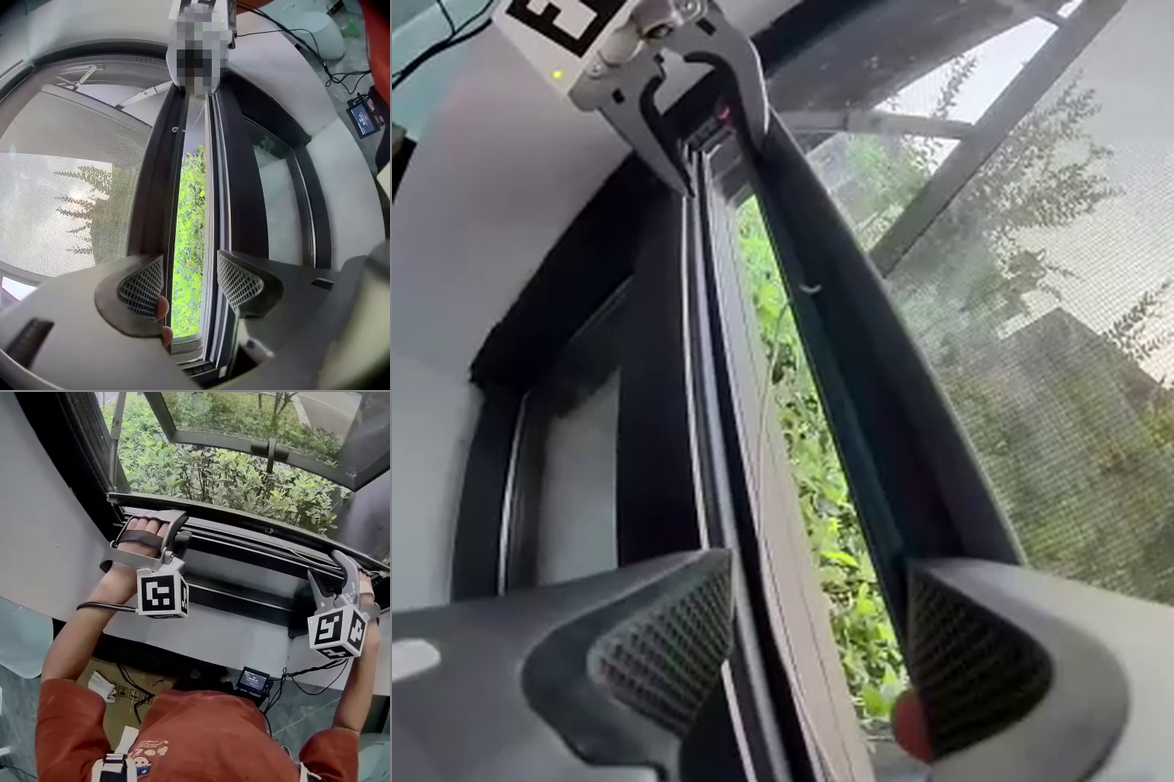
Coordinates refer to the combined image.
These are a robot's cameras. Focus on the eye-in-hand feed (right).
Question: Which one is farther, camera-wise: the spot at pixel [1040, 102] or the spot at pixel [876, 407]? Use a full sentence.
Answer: Of the spot at pixel [1040, 102] and the spot at pixel [876, 407], the one farther from the camera is the spot at pixel [1040, 102].

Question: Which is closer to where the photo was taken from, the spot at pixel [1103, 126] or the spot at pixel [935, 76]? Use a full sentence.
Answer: Of the spot at pixel [1103, 126] and the spot at pixel [935, 76], nearest the camera position is the spot at pixel [1103, 126].

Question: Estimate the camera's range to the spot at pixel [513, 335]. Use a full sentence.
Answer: By my estimate, the spot at pixel [513, 335] is 0.60 m from the camera.

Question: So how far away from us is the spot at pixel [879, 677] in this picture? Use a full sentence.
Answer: From where the picture was taken, the spot at pixel [879, 677] is about 0.35 m away.

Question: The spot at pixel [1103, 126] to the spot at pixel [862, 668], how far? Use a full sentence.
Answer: The segment joining the spot at pixel [1103, 126] and the spot at pixel [862, 668] has a length of 0.70 m.

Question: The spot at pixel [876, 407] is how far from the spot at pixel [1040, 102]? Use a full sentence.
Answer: The straight-line distance between the spot at pixel [1040, 102] and the spot at pixel [876, 407] is 0.57 m.

